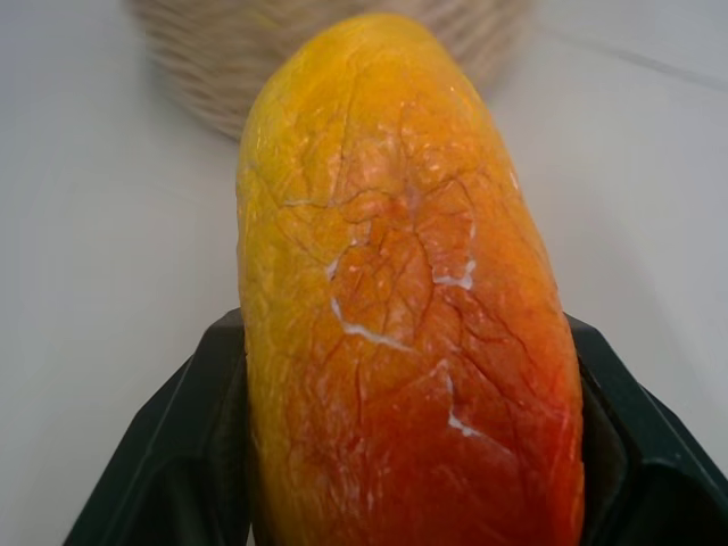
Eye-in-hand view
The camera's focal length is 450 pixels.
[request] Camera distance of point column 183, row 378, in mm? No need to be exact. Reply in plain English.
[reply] 63 mm or so.
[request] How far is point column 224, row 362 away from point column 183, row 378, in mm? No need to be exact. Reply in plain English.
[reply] 6 mm
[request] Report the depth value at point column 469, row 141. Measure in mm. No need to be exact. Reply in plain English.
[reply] Estimated at 62 mm.
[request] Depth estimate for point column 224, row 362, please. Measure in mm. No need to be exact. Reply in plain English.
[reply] About 65 mm from the camera.
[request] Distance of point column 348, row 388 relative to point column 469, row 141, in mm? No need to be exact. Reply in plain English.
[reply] I get 37 mm.
